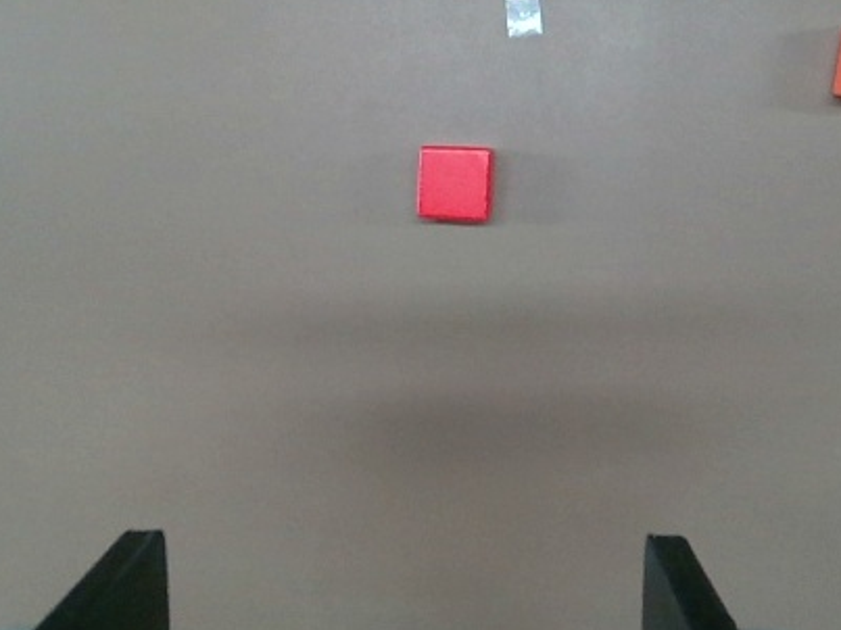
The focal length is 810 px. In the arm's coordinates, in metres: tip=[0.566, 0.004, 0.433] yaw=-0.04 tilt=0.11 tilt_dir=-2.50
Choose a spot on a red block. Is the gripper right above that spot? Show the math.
Red block: pixel (455, 180)
Going straight down, the gripper lands at: (497, 235)
Offset right in the picture ≈ -0.025 m
Offset up in the picture ≈ 0.045 m
Picture right, in the arm's axes = (cos(yaw), sin(yaw)) = (cos(-0.04), sin(-0.04)) = (0.999, -0.040)
Picture up, in the arm's axes = (-sin(yaw), cos(yaw)) = (0.040, 0.999)
Move = offset right * picture right + offset up * picture up = -0.025 * (0.999, -0.040) + 0.045 * (0.040, 0.999) = (-0.023, 0.046) m
Goal = tip + move = (0.566, 0.004) + (-0.023, 0.046) = (0.543, 0.050) m
Length of the move = sqrt((-0.023)^2 + 0.046^2) = 0.051 m
Lined up (within 0.02 m)? 0.051 >= 0.02, so no
